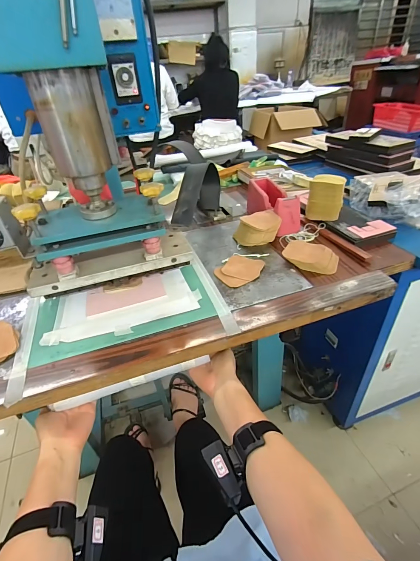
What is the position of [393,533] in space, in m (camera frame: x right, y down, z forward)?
(0.543, 0.748, 0.861)

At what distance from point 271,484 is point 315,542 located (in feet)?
0.226

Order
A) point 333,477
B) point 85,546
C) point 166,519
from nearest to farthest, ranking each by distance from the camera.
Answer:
point 85,546 → point 166,519 → point 333,477

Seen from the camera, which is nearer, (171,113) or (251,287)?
(251,287)

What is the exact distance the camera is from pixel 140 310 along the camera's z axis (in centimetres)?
54.8

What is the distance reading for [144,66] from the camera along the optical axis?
606 mm

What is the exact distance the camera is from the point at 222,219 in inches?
33.18

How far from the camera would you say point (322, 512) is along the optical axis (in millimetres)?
292

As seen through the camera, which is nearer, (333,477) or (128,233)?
(128,233)

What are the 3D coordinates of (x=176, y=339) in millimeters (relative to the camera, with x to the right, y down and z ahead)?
(-55, 97, 483)

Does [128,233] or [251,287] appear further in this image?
[251,287]

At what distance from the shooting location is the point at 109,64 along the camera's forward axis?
22.86 inches

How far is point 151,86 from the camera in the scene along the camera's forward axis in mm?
629

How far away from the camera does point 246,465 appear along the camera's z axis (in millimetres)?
374

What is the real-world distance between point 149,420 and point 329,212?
1004 millimetres

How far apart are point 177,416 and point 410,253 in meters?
0.880

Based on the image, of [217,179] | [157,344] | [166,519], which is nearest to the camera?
[157,344]

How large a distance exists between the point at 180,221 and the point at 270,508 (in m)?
0.538

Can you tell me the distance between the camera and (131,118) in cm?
64.4

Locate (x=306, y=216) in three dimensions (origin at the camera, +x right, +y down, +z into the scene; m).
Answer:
(0.250, -0.167, 0.758)

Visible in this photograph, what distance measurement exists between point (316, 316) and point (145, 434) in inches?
32.87

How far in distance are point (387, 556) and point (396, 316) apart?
27.89 inches

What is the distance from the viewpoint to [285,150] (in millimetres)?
1231
